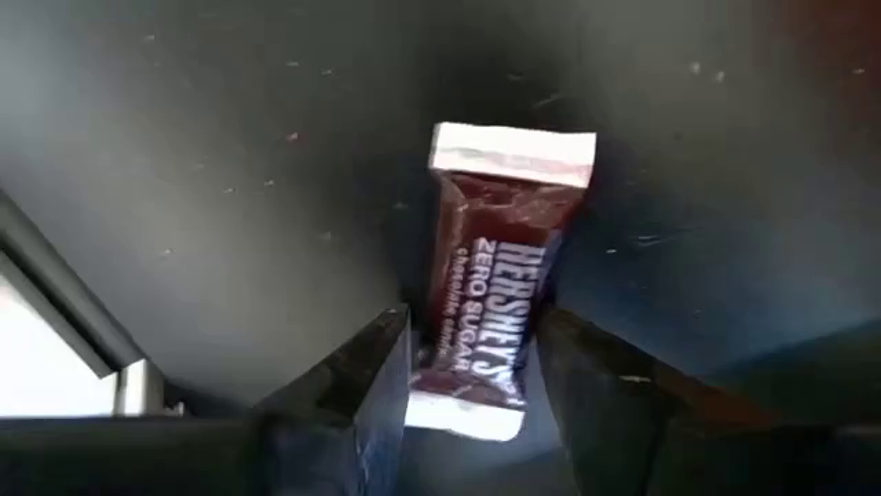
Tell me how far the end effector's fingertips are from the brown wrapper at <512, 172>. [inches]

1.7

